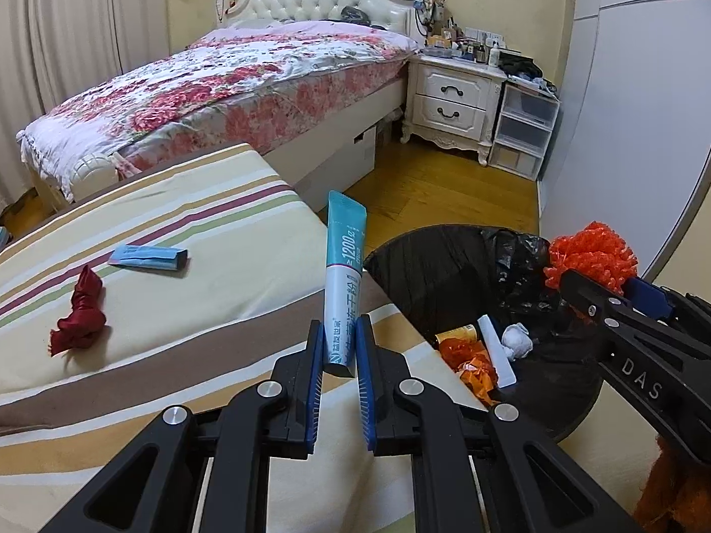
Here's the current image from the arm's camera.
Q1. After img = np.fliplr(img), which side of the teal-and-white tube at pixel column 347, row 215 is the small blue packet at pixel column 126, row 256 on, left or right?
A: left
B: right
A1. B

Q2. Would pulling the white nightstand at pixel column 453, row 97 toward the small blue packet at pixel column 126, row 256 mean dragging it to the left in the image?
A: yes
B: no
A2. A

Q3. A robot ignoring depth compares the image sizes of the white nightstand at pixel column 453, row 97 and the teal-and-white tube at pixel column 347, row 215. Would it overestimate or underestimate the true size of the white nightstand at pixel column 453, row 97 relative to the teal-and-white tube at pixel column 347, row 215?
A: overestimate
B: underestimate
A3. B

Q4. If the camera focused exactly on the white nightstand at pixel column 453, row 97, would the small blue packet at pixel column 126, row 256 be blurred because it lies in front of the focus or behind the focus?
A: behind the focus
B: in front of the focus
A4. B

